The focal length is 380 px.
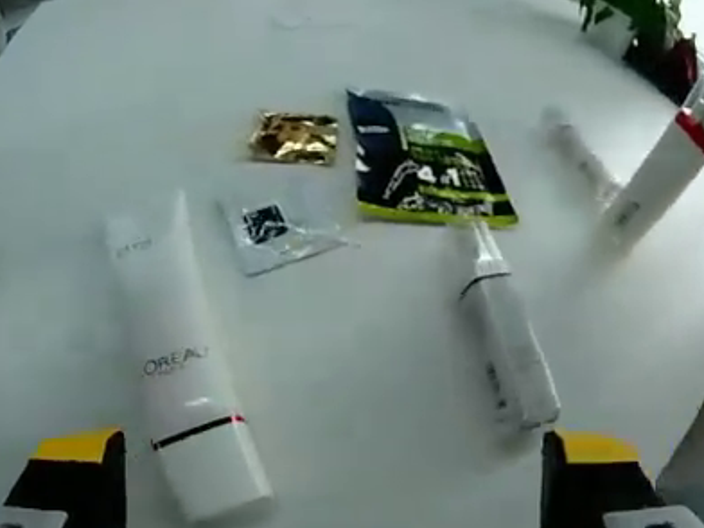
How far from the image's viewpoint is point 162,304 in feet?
0.533

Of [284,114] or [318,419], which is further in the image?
[284,114]

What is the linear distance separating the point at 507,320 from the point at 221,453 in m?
0.148

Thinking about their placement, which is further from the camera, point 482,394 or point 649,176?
point 649,176

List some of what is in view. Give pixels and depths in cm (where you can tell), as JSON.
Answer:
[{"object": "gold sachet", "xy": [295, 137], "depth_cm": 27.5}, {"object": "small clear sachet", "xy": [272, 227]}, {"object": "thin small tube", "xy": [577, 155], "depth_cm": 30.5}, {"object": "round white table", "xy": [110, 69], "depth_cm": 31.8}, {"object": "white pump bottle", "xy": [505, 329], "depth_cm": 18.1}, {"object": "green-and-black packet", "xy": [424, 158], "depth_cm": 27.9}]

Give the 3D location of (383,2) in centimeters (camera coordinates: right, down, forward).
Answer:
(5.6, -42.3, 51.1)

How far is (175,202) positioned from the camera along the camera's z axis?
223 millimetres

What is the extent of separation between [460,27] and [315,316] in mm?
531

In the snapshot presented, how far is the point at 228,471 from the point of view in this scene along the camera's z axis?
12.3 cm

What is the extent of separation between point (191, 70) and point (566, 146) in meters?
0.377

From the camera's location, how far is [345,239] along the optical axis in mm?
228

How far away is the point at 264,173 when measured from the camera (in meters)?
0.249

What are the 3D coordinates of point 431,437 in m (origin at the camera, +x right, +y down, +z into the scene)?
(0.040, 0.084, 0.169)

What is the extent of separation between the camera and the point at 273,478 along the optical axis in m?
0.149

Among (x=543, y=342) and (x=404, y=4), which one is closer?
(x=543, y=342)

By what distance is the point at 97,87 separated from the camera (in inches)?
11.66

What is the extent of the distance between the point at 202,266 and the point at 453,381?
0.495ft

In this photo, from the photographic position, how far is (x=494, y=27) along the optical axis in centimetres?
53.8
